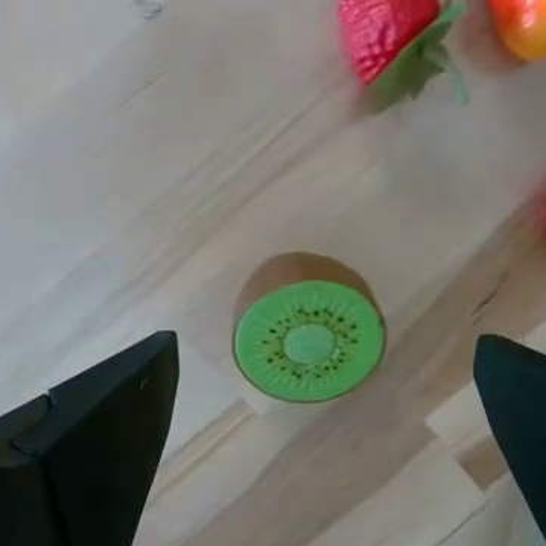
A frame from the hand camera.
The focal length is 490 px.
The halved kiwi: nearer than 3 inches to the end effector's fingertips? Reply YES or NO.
YES

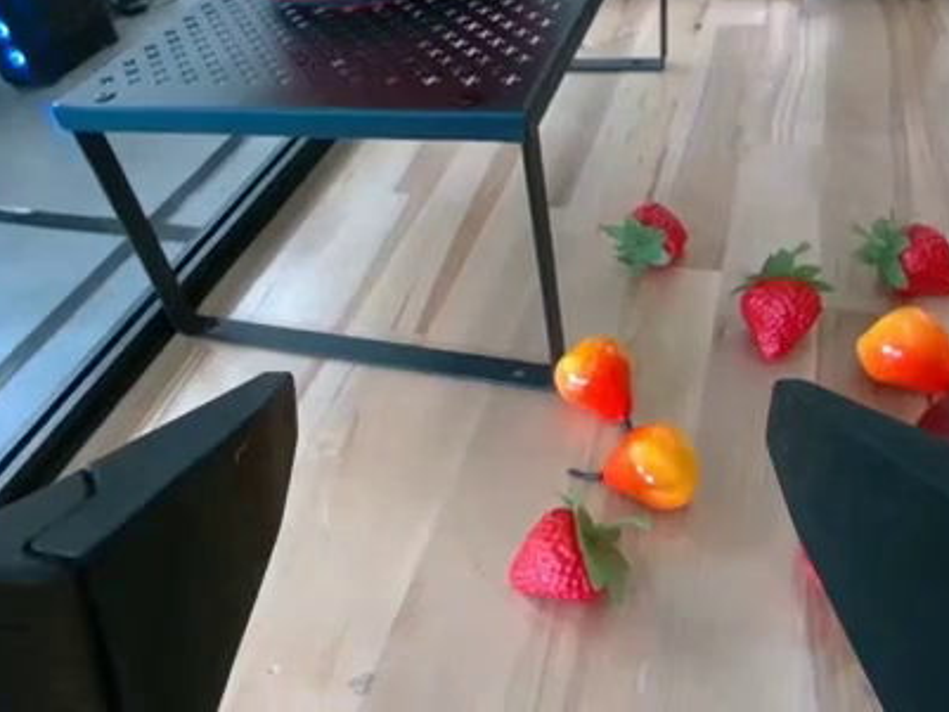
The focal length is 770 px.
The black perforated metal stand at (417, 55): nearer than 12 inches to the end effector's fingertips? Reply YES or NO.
YES

